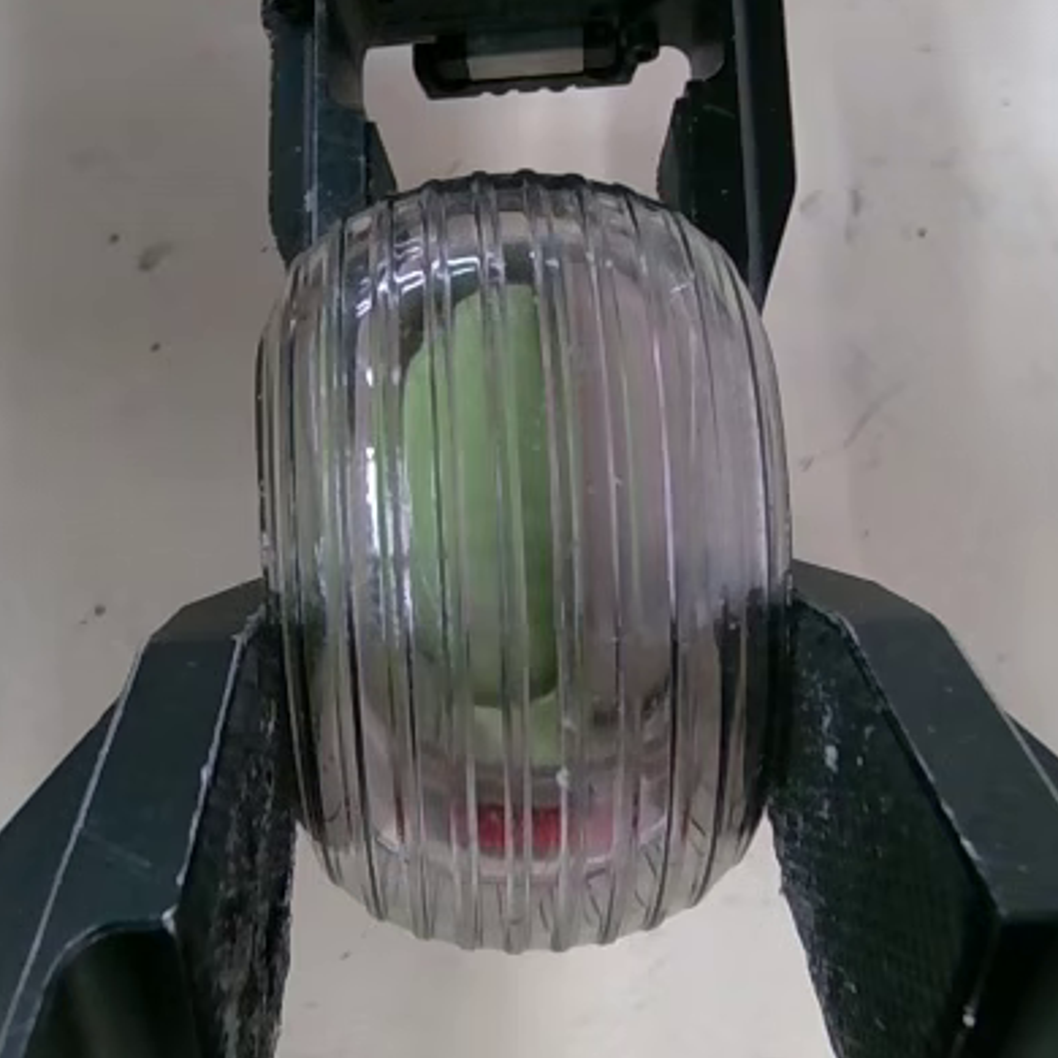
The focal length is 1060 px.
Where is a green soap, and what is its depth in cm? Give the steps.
Position in the image: (454, 381)
Edges: (471, 295), (486, 705)
Size in pixels = sqrt((486 - 471)^2 + (705 - 295)^2) = 410 px
Physical size ≈ 3.2 cm
Depth = focal length * physical size / size in pixels = 1060 * 3.2 / 410 = 8.3 cm
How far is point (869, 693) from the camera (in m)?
0.071
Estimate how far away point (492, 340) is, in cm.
8.2
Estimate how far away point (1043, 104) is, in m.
0.224
